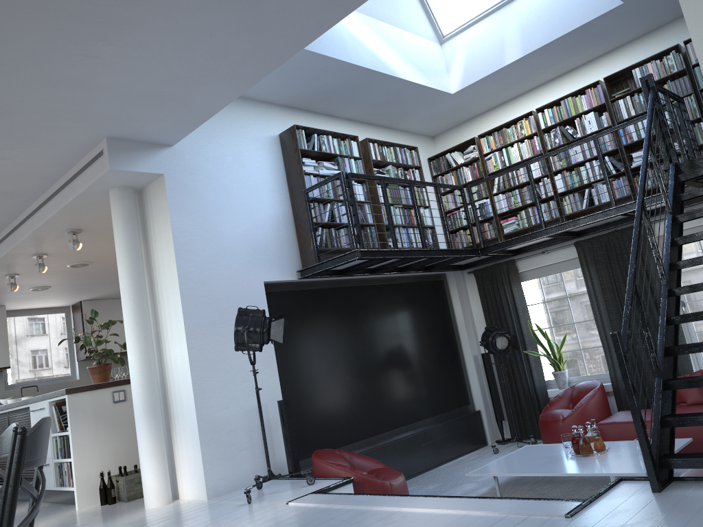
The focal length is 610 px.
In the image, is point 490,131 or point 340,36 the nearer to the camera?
point 340,36

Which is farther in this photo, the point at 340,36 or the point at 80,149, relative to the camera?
the point at 340,36

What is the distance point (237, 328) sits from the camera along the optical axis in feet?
17.0

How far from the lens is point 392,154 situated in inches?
317

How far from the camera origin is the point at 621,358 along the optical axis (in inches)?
128

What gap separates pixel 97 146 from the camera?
5.65 metres

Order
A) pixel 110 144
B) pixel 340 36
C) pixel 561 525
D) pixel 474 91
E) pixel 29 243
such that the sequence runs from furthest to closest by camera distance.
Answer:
pixel 474 91 → pixel 29 243 → pixel 340 36 → pixel 110 144 → pixel 561 525

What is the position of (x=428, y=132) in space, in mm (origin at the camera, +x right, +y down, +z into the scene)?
(1150, -1594, 9055)

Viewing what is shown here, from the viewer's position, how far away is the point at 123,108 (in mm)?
5054

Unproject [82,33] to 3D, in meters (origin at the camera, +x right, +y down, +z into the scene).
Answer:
(-1.74, -1.33, 3.94)

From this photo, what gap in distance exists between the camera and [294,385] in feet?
21.0

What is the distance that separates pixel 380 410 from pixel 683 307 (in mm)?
3655

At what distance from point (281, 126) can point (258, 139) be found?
1.43 ft

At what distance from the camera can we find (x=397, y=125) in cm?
854

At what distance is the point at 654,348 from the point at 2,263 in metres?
7.70

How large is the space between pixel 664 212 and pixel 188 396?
5.51 meters

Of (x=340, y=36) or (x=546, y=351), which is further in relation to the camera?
(x=546, y=351)

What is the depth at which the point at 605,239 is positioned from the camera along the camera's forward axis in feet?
24.2

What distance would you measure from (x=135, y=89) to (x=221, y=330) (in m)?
2.35

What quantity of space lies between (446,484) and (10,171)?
544 cm

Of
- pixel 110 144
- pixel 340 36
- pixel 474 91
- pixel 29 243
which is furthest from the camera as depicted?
pixel 474 91

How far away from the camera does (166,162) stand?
19.4 feet

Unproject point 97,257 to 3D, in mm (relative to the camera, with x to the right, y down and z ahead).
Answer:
(-3595, 263, 8621)
